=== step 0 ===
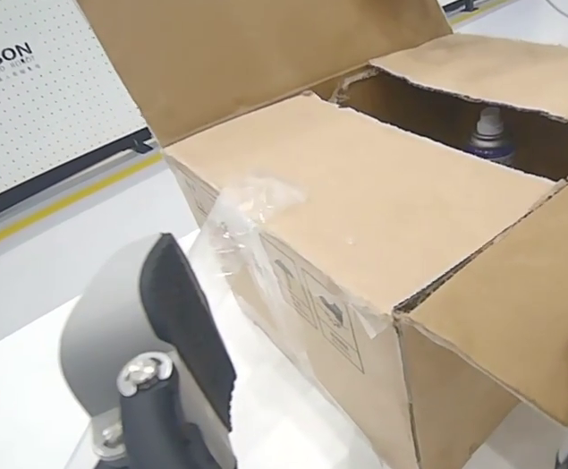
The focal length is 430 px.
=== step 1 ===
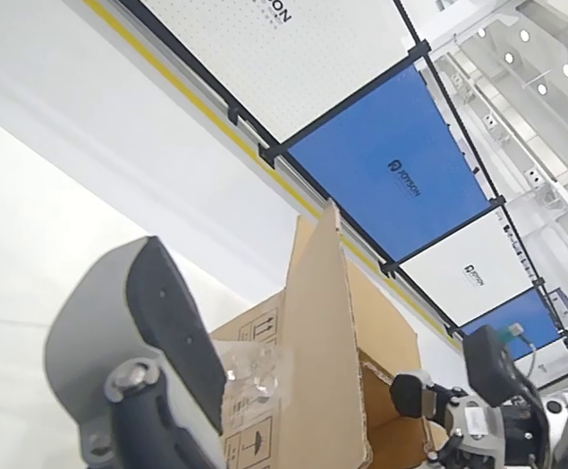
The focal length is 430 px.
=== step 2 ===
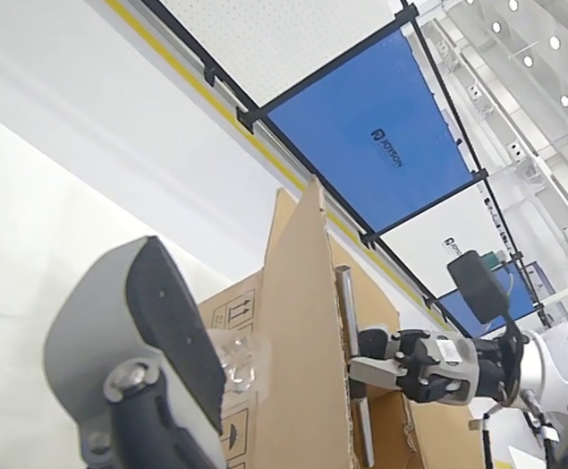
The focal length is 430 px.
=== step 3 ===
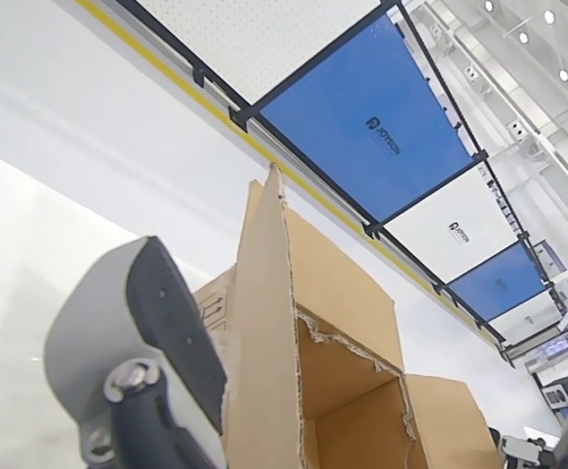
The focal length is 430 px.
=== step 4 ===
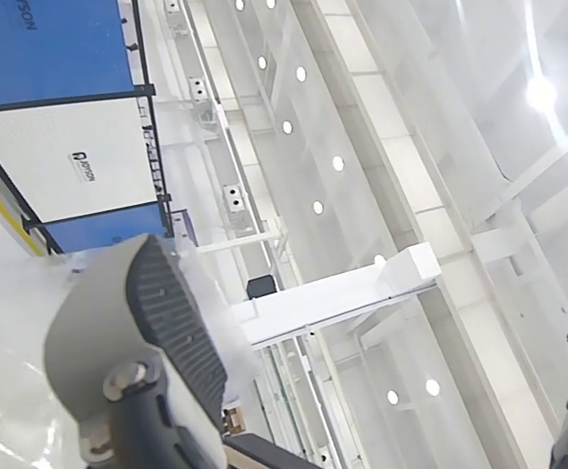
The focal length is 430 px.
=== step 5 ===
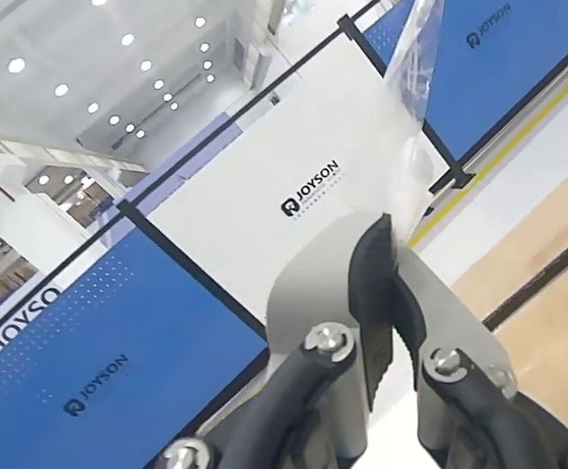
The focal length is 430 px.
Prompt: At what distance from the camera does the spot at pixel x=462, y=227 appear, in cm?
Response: The depth is 202.4cm.

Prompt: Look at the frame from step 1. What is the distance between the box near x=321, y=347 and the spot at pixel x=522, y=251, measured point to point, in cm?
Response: Just about 364.5cm.

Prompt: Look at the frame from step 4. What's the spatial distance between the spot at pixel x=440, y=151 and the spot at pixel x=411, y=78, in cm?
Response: Just about 159.4cm.

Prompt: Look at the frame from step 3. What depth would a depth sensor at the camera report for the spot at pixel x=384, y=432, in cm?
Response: Its depth is about 51.7cm.

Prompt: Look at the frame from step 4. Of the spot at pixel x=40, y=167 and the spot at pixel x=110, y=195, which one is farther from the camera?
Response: The spot at pixel x=110, y=195 is the farther one.

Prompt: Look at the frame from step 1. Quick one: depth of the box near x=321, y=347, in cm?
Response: Maybe 28.2cm.

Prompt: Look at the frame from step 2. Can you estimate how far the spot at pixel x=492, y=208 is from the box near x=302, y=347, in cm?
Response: Roughly 343.1cm in a straight line.

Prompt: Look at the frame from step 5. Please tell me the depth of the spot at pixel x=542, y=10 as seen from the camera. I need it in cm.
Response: About 231.8cm from the camera.

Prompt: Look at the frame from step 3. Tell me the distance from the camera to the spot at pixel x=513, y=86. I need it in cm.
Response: It's 891.6cm away.

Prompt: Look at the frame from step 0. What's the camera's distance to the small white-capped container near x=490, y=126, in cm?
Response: 32.9cm.

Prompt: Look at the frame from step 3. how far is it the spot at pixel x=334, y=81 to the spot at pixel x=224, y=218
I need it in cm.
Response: It comes to 109.9cm.

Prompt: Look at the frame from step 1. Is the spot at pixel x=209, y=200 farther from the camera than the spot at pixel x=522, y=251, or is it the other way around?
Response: That would be the spot at pixel x=522, y=251.

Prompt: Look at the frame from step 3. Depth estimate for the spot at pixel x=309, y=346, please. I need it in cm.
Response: Roughly 50.2cm.

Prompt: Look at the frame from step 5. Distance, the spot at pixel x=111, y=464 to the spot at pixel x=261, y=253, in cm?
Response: 135.4cm or so.

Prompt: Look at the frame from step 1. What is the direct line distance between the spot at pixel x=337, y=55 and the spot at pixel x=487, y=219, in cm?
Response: Best guess: 173.4cm.

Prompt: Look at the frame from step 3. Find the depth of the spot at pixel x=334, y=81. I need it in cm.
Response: It's about 244.1cm away.

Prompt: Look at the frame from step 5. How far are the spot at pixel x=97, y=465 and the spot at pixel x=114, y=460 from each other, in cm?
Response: ~8.8cm

